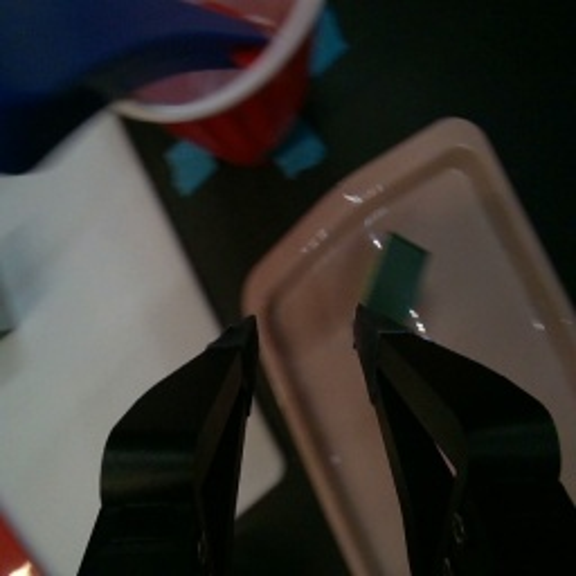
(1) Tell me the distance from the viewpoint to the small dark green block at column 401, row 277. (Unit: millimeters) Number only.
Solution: 161
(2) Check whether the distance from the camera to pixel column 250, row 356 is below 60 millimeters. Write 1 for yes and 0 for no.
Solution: 0
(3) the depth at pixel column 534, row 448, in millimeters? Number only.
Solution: 71
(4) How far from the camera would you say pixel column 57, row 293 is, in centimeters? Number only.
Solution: 21.5
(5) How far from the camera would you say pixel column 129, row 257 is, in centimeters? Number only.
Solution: 21.1
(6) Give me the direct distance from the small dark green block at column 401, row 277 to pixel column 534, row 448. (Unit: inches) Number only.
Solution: 3.7
